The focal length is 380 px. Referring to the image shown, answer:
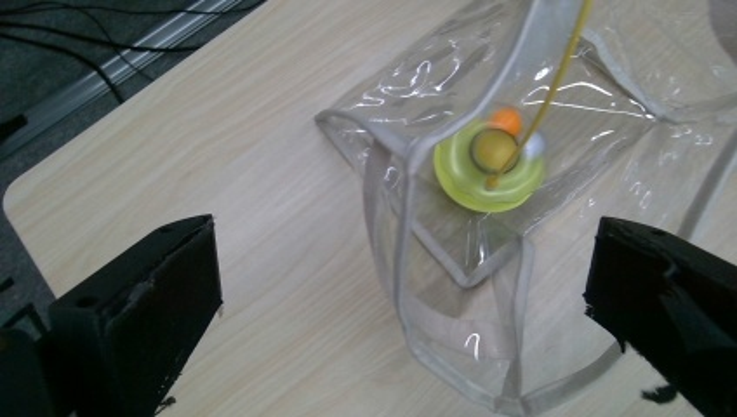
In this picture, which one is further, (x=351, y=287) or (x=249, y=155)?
(x=249, y=155)

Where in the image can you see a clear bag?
(452,252)

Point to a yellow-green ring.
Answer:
(489, 169)

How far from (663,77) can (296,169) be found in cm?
35.6

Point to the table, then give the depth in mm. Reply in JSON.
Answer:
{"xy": [218, 157], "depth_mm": 350}

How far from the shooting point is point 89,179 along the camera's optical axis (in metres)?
0.349

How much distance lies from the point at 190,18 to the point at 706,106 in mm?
1184

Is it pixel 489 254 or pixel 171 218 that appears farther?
pixel 171 218

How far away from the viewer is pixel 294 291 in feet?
1.070

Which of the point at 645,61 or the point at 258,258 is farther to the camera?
the point at 645,61

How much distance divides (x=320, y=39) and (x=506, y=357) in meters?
0.323

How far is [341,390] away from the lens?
0.311m

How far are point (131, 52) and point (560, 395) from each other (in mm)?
1271

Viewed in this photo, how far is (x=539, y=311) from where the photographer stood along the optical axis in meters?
0.318

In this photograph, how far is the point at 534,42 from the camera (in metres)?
0.360

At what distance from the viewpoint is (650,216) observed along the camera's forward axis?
330 millimetres

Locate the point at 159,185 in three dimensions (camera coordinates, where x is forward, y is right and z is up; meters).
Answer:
(0.347, -0.192, 0.021)

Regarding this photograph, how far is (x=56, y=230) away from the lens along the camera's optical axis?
0.341 m

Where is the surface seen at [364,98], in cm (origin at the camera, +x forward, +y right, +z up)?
(35.5, -0.2, 10.3)

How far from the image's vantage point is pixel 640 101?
34.6 centimetres
